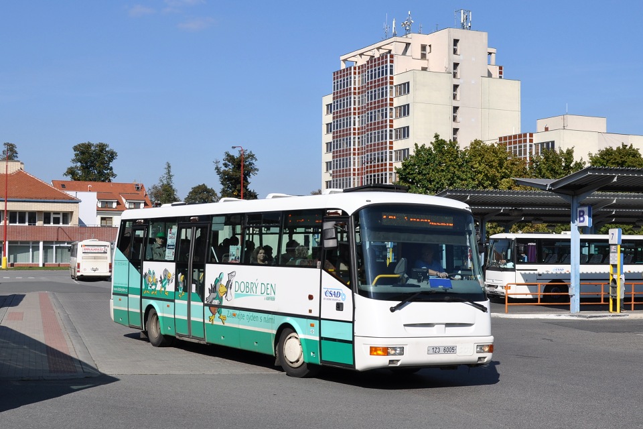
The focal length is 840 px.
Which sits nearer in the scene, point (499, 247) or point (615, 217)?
point (499, 247)

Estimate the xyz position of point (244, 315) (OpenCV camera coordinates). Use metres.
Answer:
(-1.24, 1.63, 13.58)

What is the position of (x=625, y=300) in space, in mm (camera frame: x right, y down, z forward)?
(12841, 3631, 35406)

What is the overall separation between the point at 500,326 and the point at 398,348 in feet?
40.9

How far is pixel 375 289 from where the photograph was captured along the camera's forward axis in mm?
11070

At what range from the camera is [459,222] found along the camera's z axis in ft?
39.8

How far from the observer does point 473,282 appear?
1168 cm

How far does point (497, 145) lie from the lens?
68.0 metres

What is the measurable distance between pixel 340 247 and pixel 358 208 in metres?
0.60

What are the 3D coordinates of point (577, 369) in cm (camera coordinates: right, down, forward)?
(421, 256, 1384)

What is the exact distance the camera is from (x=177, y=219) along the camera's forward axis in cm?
1633

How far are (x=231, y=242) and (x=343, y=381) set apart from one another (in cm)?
351

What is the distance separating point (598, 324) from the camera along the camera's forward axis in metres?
23.8

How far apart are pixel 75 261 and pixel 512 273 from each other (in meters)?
33.6

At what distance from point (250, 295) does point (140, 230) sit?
16.3ft

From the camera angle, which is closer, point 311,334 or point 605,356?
point 311,334

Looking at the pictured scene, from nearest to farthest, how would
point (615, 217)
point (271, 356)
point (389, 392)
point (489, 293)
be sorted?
point (389, 392), point (271, 356), point (489, 293), point (615, 217)

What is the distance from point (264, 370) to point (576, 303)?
1665 cm

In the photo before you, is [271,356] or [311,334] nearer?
[311,334]

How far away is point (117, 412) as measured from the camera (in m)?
9.25

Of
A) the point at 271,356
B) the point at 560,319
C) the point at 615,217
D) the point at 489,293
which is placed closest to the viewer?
the point at 271,356

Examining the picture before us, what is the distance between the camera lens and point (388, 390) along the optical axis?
11375 mm

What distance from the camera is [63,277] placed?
59.8m
